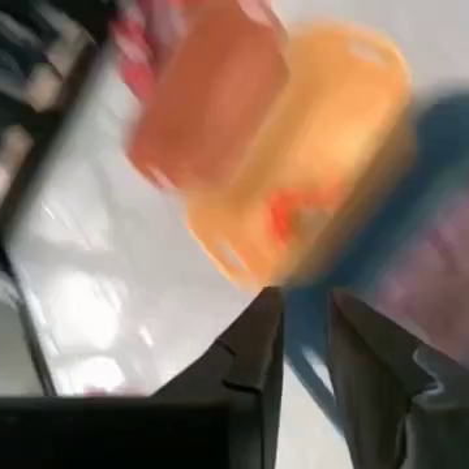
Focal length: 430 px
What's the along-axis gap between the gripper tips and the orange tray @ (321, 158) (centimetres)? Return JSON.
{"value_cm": 20.1}
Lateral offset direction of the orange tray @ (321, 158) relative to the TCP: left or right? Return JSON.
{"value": "right"}
